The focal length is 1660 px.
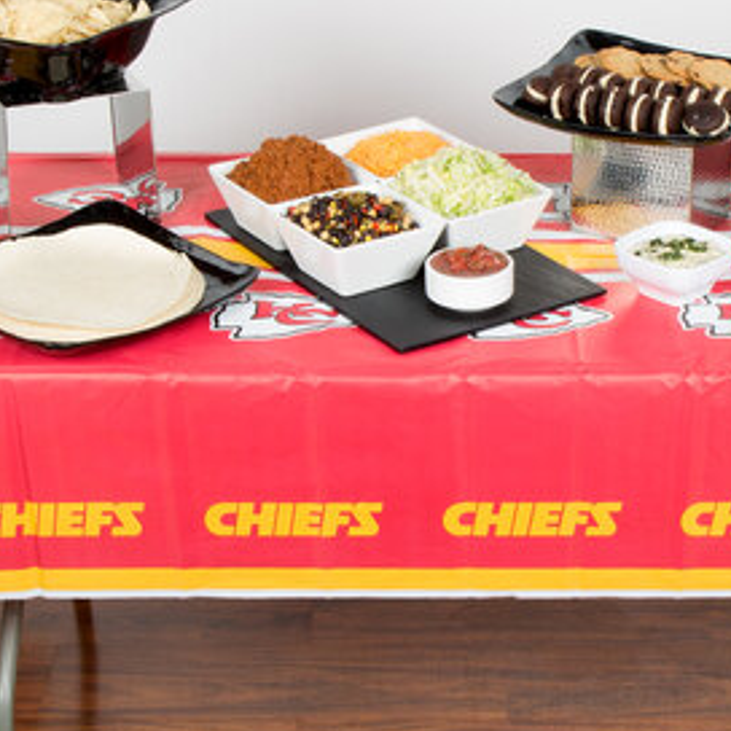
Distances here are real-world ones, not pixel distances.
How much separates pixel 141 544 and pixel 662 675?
35.9 inches

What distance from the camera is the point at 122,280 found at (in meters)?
2.21

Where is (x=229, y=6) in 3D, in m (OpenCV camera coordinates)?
(-0.26, -0.69, 3.24)

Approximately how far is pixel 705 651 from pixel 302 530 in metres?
0.85

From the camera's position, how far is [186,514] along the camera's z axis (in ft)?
7.12

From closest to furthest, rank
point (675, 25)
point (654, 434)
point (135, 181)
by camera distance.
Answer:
point (654, 434) < point (135, 181) < point (675, 25)

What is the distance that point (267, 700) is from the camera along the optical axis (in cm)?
261

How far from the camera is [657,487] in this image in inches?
82.3

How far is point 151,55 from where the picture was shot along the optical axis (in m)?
3.30

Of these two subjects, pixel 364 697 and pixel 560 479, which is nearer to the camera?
pixel 560 479

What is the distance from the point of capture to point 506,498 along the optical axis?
2.12 m

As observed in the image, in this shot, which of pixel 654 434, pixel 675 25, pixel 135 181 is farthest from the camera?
pixel 675 25

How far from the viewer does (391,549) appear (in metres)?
2.17

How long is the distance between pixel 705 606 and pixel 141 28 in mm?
1319

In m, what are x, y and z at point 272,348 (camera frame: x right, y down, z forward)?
(-0.12, -0.02, 2.12)

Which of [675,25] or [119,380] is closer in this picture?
[119,380]

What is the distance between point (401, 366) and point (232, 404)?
0.71ft

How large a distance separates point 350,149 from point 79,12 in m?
0.43

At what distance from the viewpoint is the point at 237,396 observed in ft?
6.81

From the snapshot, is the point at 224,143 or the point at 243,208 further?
the point at 224,143

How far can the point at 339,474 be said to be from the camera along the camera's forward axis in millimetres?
2116

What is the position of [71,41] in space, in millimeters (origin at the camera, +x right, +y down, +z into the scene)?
(-398, -441, 2313)

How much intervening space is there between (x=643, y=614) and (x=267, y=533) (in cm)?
86
